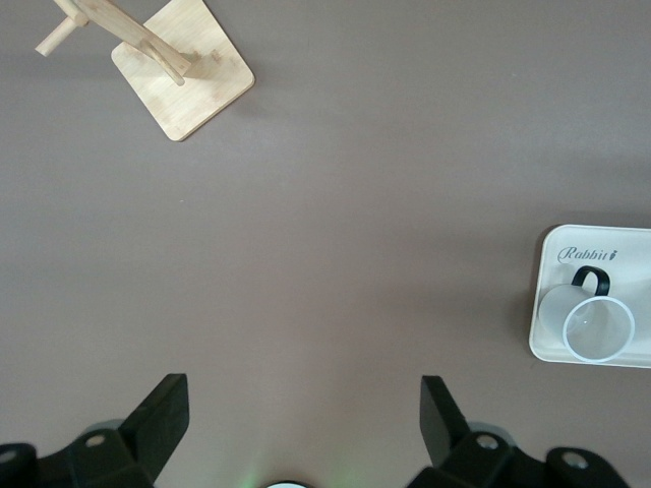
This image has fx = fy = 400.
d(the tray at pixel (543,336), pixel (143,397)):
68.2 cm
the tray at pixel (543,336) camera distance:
62.3 cm
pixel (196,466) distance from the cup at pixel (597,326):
70.8 cm
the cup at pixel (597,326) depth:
58.2 cm
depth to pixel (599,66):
56.0 cm
